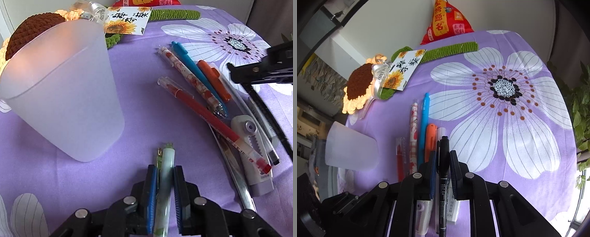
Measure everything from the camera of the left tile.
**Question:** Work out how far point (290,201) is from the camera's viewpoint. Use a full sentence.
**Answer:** Seen from the camera, point (290,201) lies at a depth of 0.092m.

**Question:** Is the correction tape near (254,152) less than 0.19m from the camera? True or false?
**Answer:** True.

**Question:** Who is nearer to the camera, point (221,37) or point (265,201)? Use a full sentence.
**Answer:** Measured from the camera, the closer of point (221,37) and point (265,201) is point (265,201).

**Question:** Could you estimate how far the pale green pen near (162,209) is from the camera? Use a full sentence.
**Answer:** In this image, the depth of the pale green pen near (162,209) is roughly 0.101m.

